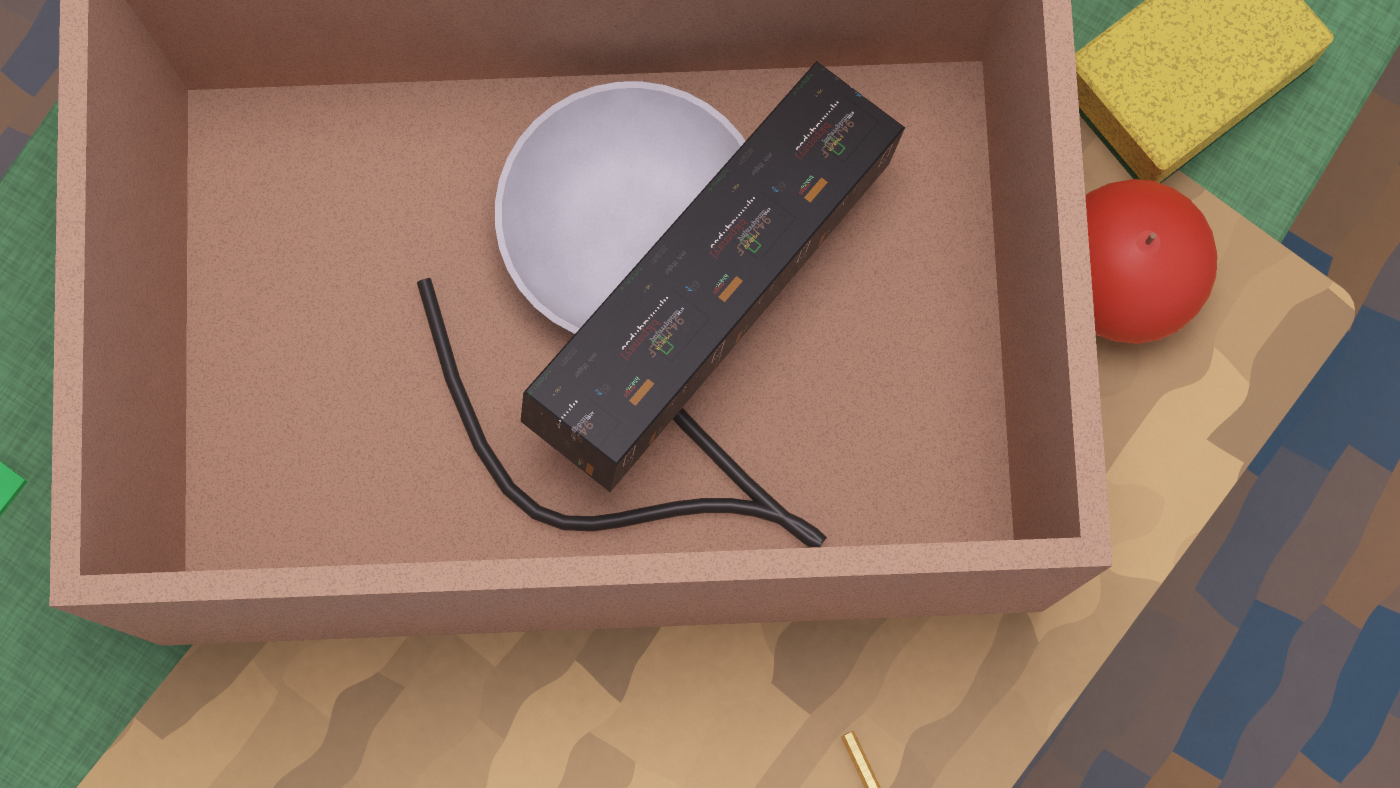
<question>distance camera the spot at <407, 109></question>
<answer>Approximately 101 centimetres</answer>
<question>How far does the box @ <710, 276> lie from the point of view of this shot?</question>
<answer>Approximately 91 centimetres</answer>
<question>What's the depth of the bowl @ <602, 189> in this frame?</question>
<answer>Approximately 100 centimetres</answer>
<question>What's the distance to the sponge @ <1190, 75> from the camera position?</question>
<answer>Approximately 98 centimetres</answer>
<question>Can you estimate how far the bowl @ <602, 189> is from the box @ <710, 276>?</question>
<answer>Approximately 11 centimetres</answer>
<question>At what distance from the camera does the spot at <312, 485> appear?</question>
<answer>Approximately 98 centimetres</answer>
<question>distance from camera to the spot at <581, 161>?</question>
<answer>Approximately 100 centimetres</answer>
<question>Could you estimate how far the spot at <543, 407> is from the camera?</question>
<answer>Approximately 89 centimetres</answer>
